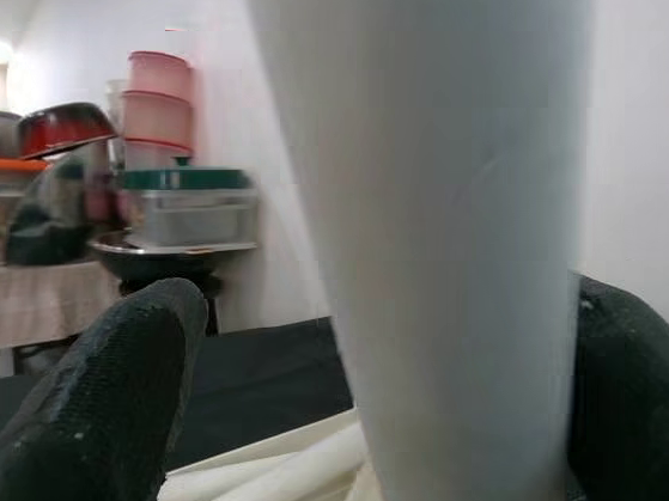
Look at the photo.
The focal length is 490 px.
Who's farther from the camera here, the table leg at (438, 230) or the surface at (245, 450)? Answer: The surface at (245, 450)
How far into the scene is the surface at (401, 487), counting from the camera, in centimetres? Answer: Approximately 7.5 centimetres
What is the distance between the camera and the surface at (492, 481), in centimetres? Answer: Approximately 6.7 centimetres
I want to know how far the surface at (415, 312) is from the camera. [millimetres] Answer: Approximately 62 millimetres
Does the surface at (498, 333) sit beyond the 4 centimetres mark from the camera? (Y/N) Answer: Y
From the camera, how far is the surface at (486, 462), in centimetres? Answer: Approximately 6.7 centimetres
